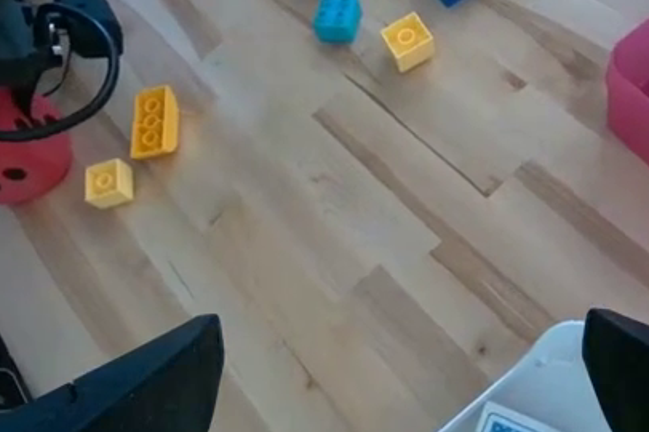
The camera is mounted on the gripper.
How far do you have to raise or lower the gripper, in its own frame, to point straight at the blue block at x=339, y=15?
Move the gripper 8.8 cm up.
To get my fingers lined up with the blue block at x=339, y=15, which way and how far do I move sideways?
About 3.4 cm left, I think.
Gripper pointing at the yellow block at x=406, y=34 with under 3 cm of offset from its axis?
No
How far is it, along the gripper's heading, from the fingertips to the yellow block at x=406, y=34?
Roughly 34.2 cm.
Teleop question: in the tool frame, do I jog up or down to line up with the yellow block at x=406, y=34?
The gripper should go up.
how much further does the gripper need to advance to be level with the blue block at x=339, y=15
Approx. 37.3 cm.
